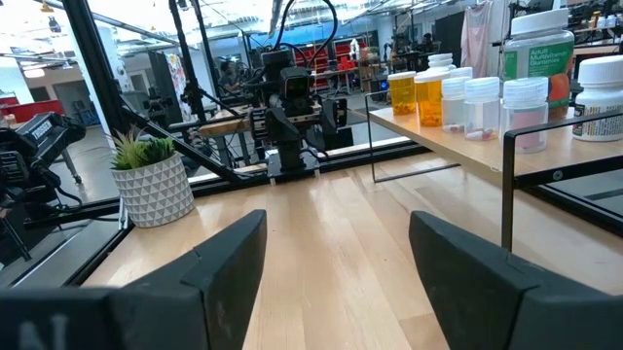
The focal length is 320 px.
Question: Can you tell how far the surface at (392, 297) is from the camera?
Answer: 34.4 centimetres from the camera.

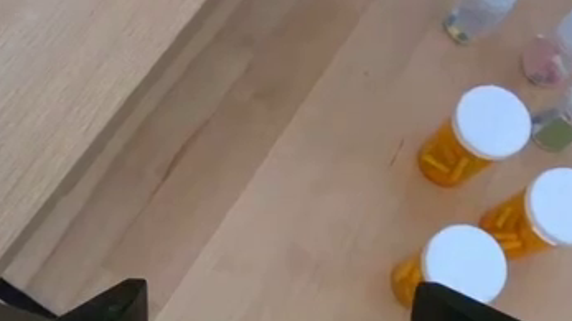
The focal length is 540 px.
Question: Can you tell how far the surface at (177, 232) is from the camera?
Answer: 33.0 centimetres from the camera.

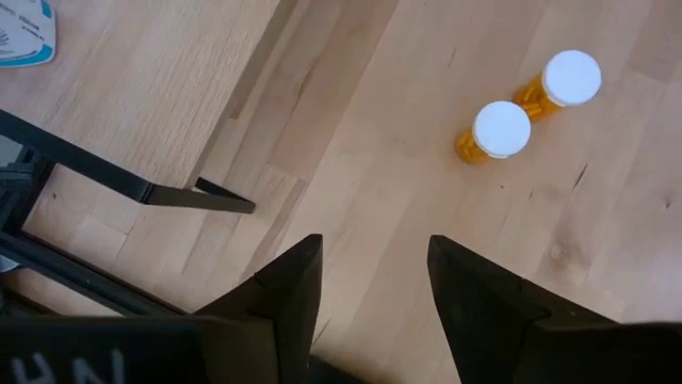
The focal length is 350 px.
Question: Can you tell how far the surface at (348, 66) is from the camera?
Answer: 33.9 centimetres from the camera.

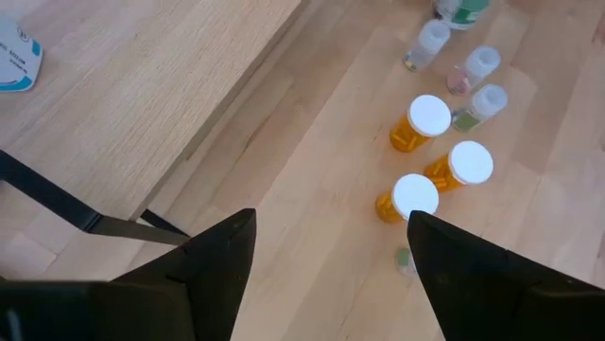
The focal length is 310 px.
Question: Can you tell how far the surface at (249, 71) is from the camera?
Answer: 21.5 centimetres from the camera.

